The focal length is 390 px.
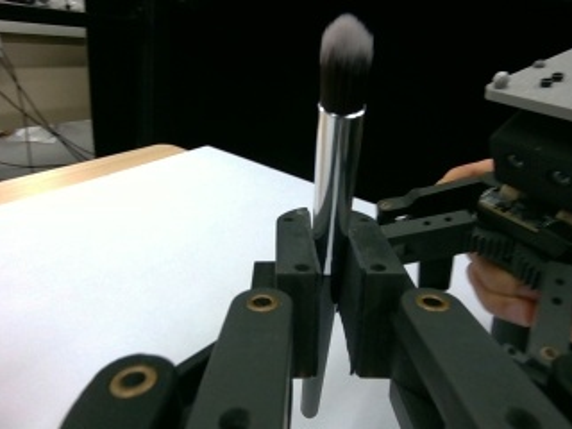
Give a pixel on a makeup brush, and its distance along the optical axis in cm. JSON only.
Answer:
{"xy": [338, 168], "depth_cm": 8.1}

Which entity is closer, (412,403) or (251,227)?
(412,403)

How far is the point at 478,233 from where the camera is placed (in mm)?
182

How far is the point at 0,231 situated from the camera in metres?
0.360

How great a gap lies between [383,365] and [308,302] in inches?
0.86

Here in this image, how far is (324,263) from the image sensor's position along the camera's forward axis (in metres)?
0.096

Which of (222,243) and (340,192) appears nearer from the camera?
(340,192)

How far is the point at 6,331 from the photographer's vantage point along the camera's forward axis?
0.260 m

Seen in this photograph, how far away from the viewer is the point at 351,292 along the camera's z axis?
8.5 centimetres

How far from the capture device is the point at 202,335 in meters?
0.286

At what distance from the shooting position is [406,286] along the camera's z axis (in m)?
0.077

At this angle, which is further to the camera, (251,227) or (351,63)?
(251,227)

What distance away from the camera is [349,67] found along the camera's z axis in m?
0.068

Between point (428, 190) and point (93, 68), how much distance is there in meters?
1.447

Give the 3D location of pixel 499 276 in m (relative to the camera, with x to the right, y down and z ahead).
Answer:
(0.110, 0.032, 0.198)

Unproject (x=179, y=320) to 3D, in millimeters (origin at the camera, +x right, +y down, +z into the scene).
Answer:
(-81, 81, 296)

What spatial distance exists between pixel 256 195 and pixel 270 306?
1.521ft

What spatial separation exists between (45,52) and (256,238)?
5.437ft
